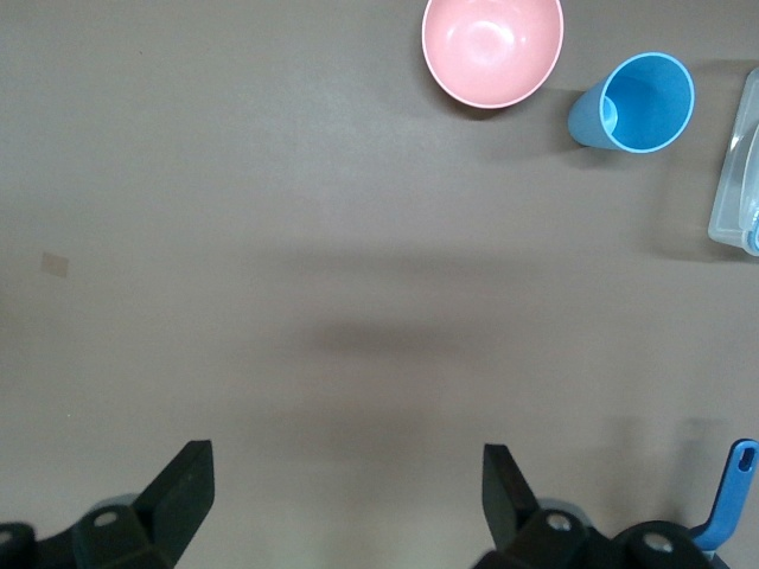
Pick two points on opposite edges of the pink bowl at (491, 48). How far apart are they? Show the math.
Physical span: about 13.0 cm
Opposite edges: (423, 54), (559, 54)
Apparent span = 559 - 423 = 136 px
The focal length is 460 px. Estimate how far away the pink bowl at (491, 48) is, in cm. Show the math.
Depth = focal length * physical span / apparent span = 460 * 13.0 / 136 = 44.0 cm
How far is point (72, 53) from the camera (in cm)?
48.3
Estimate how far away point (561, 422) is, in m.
0.58
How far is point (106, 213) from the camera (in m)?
0.52
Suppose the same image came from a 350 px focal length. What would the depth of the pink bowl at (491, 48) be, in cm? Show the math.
Depth = focal length * physical span / apparent span = 350 * 13.0 / 136 = 33.5 cm
